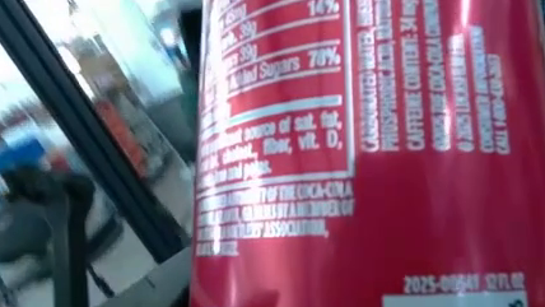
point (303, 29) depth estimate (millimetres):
70
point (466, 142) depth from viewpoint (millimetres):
60
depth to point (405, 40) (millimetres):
66
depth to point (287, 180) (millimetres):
64
